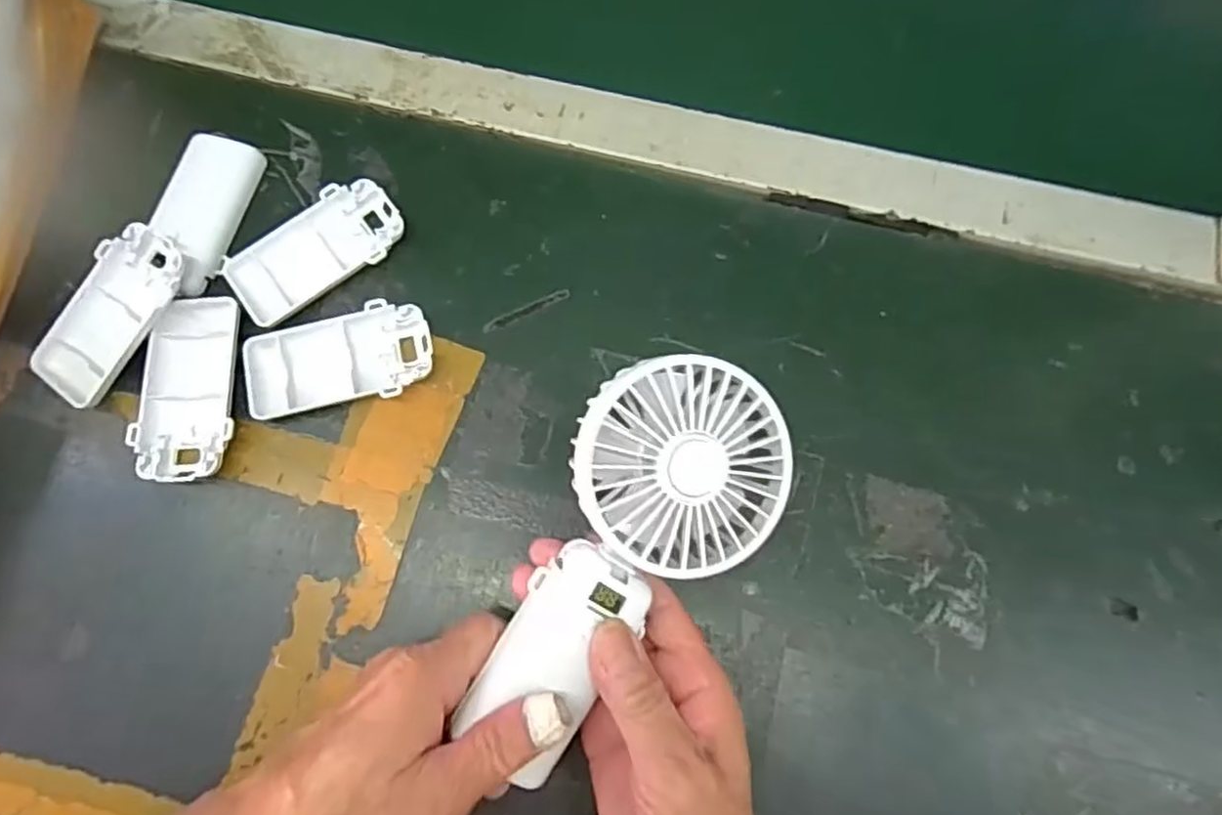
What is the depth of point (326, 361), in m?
0.366
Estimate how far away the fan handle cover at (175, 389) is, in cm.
37.0
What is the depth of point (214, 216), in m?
0.389
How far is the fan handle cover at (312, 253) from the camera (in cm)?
39.2
